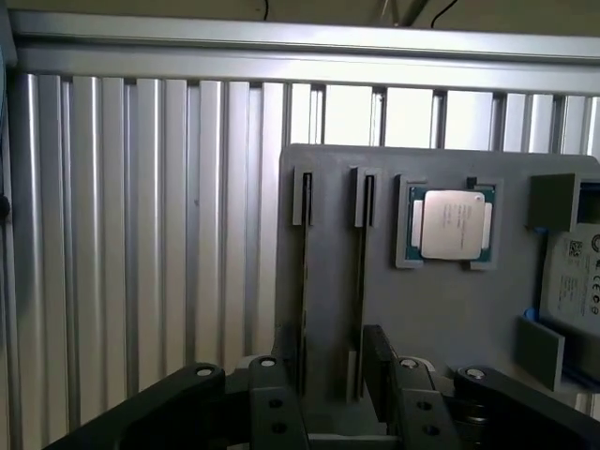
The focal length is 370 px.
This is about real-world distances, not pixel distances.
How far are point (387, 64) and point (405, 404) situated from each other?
21.8 cm

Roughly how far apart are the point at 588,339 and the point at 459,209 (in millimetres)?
98

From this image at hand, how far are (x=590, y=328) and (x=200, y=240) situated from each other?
23.4 centimetres

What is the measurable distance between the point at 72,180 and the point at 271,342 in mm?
170

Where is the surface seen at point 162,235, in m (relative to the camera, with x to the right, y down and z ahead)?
(-0.091, 0.004, 0.246)

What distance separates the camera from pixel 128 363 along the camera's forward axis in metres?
0.252

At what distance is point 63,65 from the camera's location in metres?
0.233

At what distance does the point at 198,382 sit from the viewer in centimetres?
9.4

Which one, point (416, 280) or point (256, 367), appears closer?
point (256, 367)

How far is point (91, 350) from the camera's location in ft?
0.817

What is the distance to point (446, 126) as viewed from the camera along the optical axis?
242mm

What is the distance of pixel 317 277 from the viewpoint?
24.0 cm

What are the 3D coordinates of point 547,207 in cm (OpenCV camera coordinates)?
(15.0, -1.3, 22.0)

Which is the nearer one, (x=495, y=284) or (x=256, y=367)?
(x=256, y=367)

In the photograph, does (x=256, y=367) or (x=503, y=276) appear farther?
(x=503, y=276)

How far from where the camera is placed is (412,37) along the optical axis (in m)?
0.237

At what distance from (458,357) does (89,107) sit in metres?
0.294

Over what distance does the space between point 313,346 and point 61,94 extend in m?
0.232

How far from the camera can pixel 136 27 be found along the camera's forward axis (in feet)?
0.757

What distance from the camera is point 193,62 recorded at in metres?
0.236

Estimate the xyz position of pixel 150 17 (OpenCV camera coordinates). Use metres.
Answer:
(-0.094, -0.134, 0.231)
